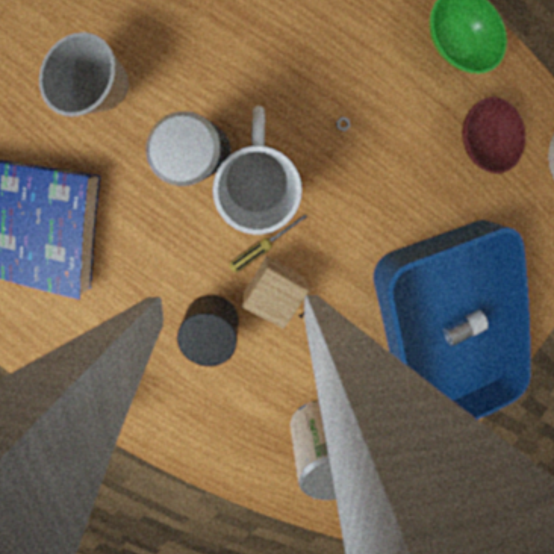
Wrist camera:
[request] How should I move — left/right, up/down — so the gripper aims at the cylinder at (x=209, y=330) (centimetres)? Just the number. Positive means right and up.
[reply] -4.4, -12.5
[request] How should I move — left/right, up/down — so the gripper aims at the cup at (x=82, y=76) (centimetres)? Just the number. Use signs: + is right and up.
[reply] -18.2, 12.9
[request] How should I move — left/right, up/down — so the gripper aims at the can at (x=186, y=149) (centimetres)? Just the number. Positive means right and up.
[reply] -4.4, 4.7
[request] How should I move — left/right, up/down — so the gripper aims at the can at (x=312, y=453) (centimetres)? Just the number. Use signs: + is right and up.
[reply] 5.7, -25.4
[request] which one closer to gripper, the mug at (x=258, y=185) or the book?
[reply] mug
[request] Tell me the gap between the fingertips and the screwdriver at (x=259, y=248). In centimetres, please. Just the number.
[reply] 28.9
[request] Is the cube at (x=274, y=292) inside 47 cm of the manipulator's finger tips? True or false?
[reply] true
